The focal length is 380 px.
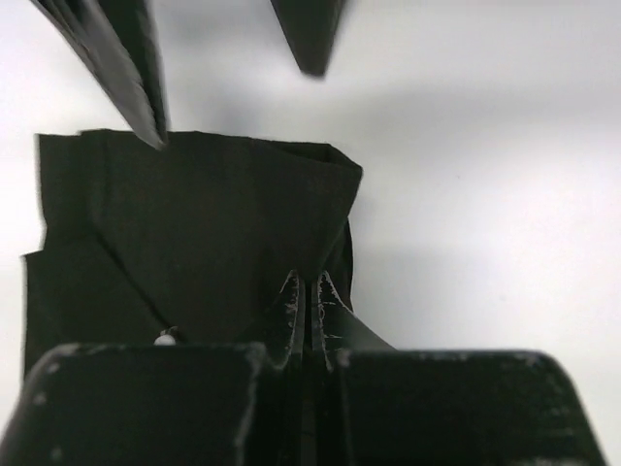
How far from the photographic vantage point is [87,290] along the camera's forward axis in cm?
21.5

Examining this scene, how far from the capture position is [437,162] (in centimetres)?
16.6

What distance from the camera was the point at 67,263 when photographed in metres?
0.22

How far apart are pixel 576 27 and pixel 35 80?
0.29 metres

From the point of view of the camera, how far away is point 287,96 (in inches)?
7.26

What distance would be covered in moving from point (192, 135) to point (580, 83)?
0.571 feet

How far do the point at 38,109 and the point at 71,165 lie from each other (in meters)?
0.05

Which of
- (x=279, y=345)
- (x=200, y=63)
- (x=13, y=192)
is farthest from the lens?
(x=13, y=192)

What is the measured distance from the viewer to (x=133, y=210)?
208 millimetres

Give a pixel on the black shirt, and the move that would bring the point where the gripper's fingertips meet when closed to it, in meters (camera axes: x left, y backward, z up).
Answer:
(194, 223), offset (0.061, -0.048, 0.022)

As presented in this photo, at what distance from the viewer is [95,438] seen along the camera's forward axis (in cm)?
2.9

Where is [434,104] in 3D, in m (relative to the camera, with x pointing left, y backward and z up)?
(-0.052, -0.164, 0.056)

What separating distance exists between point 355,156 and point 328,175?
0.059ft

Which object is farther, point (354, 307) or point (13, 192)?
point (13, 192)

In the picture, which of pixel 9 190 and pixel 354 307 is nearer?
pixel 354 307

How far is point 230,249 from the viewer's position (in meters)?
0.19

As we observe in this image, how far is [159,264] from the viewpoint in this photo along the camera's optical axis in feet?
0.67

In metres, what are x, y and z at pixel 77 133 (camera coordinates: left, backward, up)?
(0.145, -0.227, 0.060)
